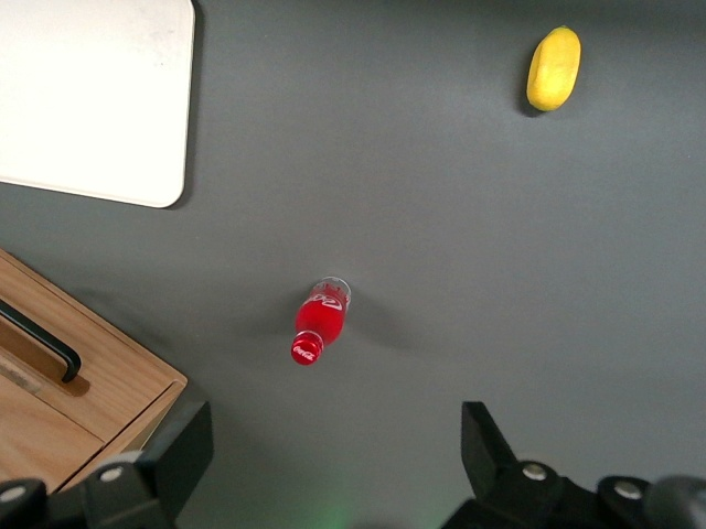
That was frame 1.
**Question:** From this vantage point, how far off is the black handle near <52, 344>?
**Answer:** 47.3 centimeters

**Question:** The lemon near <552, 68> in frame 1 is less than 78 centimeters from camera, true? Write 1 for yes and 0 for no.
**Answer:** 1

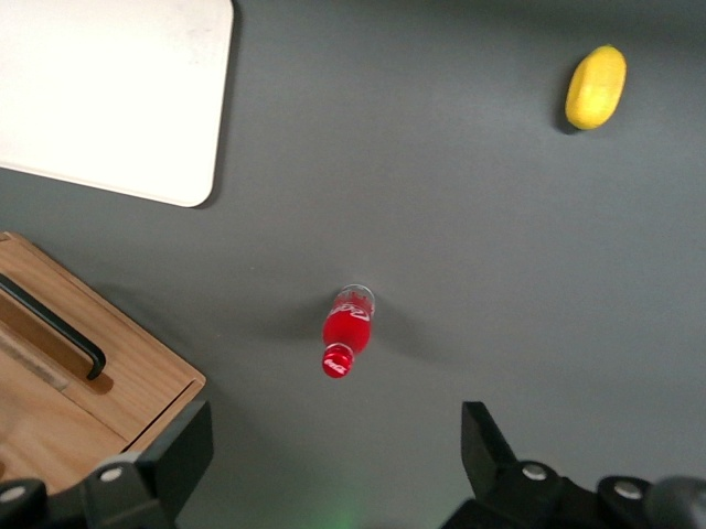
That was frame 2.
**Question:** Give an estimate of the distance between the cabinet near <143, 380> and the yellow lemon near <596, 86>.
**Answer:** 63.4 centimeters

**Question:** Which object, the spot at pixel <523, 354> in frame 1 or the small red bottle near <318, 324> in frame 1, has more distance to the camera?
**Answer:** the spot at pixel <523, 354> in frame 1

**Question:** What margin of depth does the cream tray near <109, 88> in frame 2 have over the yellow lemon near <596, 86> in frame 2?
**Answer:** 7.9 centimeters

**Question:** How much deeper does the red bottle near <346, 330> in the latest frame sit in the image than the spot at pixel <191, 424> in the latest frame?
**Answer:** 31.9 centimeters

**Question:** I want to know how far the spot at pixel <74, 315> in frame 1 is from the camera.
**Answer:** 57.7 centimeters

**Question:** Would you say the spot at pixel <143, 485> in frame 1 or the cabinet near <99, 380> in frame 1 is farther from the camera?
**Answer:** the cabinet near <99, 380> in frame 1

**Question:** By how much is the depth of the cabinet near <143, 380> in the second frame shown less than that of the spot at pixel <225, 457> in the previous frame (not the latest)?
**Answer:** 11.4 centimeters

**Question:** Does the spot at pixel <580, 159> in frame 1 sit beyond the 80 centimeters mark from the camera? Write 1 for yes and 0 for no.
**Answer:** 0

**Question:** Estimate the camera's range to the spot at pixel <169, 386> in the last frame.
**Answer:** 55.7 centimeters

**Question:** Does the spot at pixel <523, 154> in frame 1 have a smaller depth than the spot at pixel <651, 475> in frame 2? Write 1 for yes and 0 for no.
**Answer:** 1

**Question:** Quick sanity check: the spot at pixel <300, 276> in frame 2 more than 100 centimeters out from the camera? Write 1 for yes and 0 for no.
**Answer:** 0

